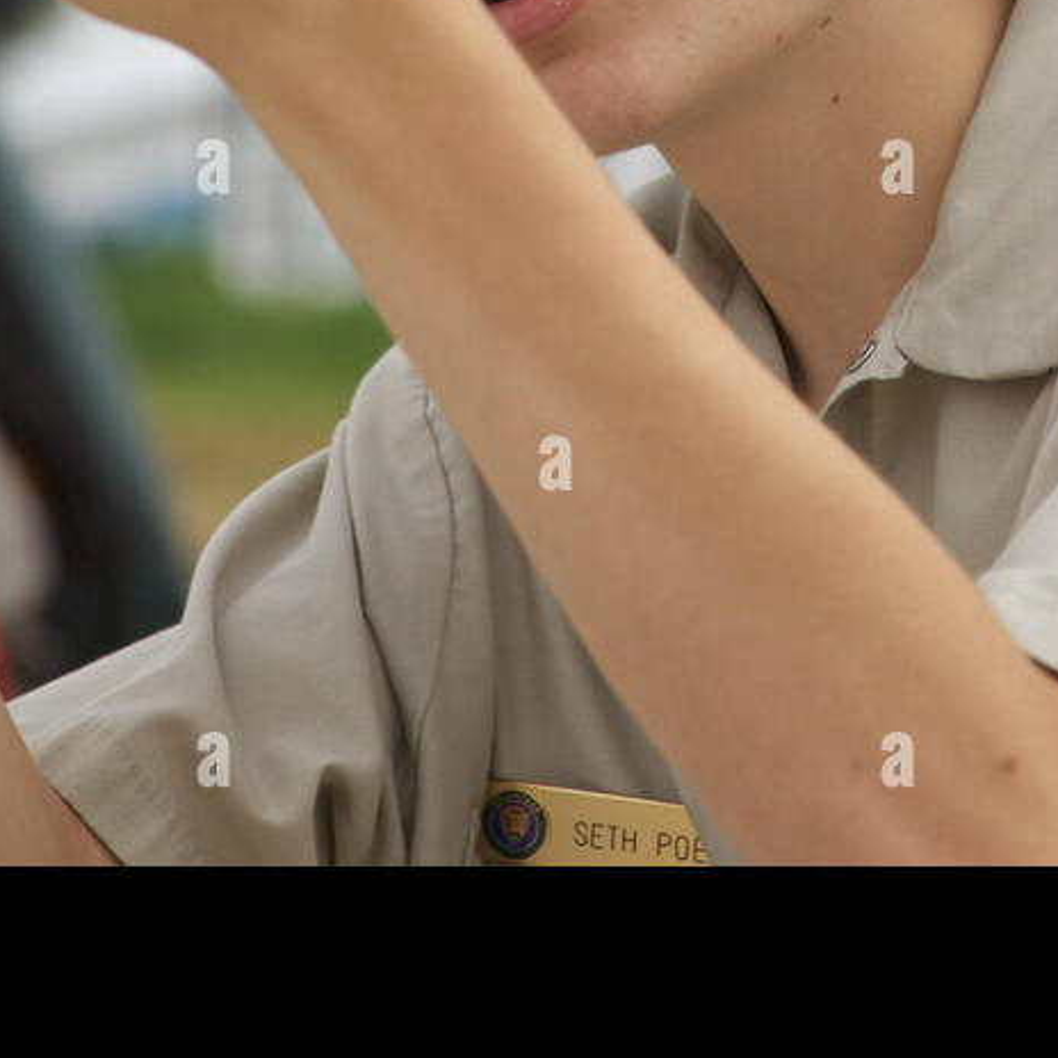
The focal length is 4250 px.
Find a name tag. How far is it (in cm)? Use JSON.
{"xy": [584, 826], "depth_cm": 124.8}
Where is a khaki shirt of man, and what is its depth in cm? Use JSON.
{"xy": [1020, 484], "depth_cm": 119.4}
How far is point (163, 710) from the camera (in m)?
1.246
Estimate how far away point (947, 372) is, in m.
1.203
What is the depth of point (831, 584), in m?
0.962
